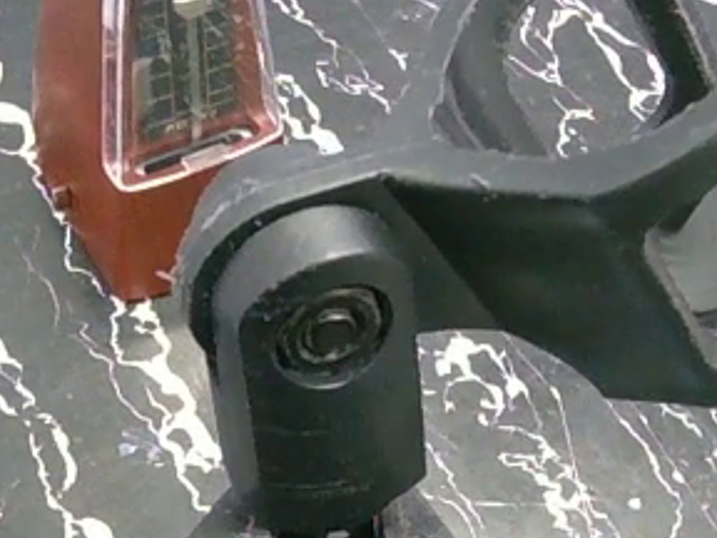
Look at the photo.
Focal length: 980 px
### What horizontal direction, left or right, takes the round black swivel joint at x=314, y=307 to the red-brown wooden metronome in this picture?
left

### Is a finger opening of 4.7 cm wide enough for the round black swivel joint? Answer yes or no.
Yes.

### The red-brown wooden metronome is where the round black swivel joint needs to go. Does it have to move closer to the camera or farther from the camera?
farther

### Looking at the picture, is the round black swivel joint down or up from the red-brown wooden metronome? Just say which.
down

